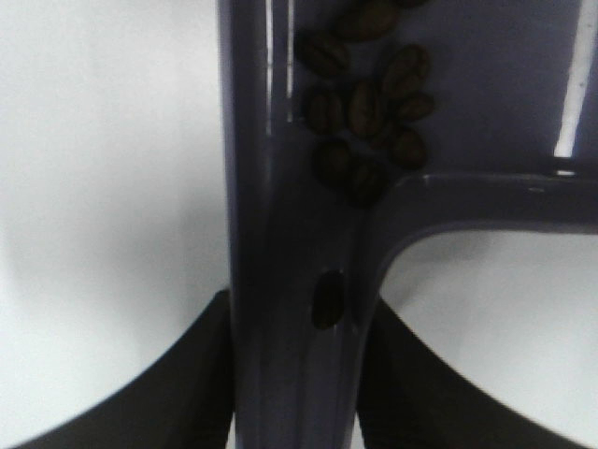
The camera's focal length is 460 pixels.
1. Measure the straight-line distance from the surface at (228, 396) to the surface at (289, 348).
A. 4 cm
B. 9 cm
C. 19 cm
D. 39 cm
A. 4 cm
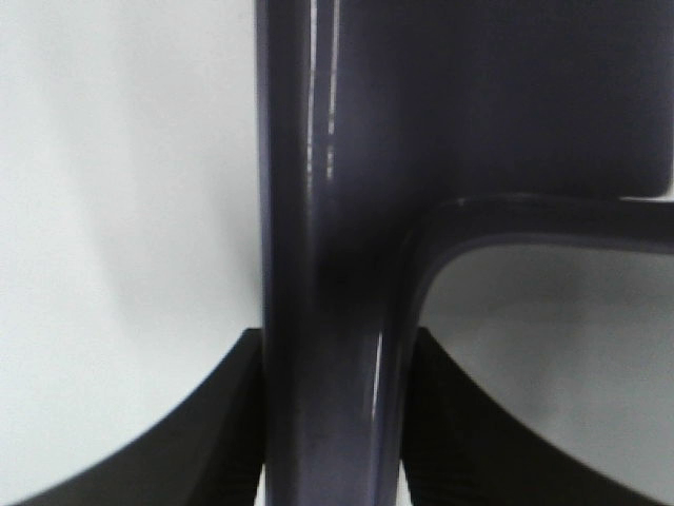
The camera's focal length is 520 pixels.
2. Measure the straight-line distance from the surface at (552, 303) to the surface at (439, 247).
A. 2 cm
B. 3 cm
C. 5 cm
D. 1 cm
B. 3 cm
